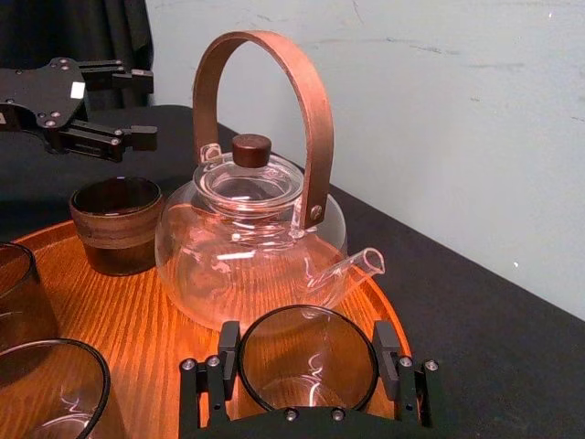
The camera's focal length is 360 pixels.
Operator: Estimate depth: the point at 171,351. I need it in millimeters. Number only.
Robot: 237
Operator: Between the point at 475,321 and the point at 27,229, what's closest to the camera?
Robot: point at 475,321
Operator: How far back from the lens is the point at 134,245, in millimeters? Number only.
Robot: 290
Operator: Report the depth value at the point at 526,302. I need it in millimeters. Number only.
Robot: 305
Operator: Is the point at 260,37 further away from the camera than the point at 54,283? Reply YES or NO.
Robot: NO.
